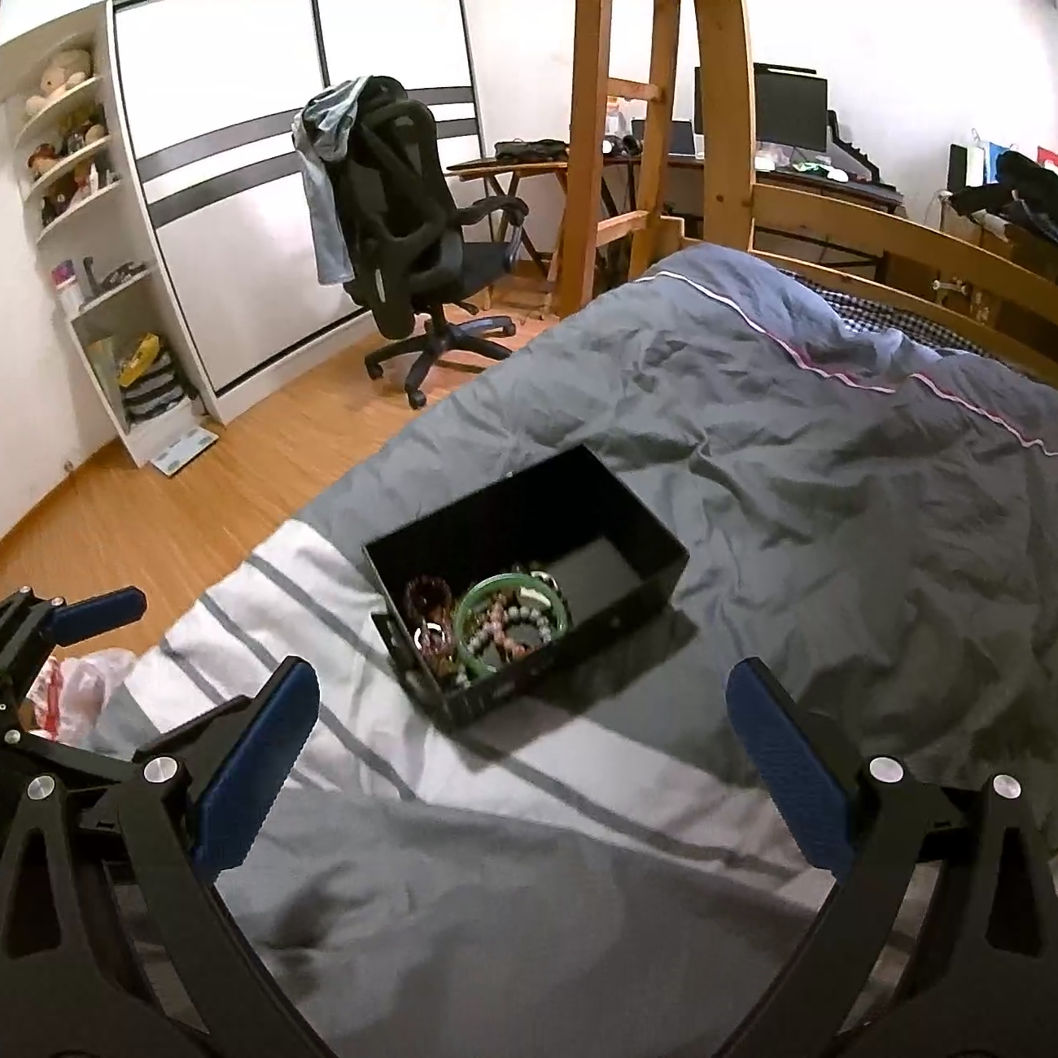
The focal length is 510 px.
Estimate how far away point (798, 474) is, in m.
0.393
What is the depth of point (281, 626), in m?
0.313
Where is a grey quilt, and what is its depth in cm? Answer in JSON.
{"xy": [929, 541], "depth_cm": 32.8}
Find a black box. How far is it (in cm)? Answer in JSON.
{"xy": [567, 516], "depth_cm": 39.0}
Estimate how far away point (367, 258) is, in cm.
129.2
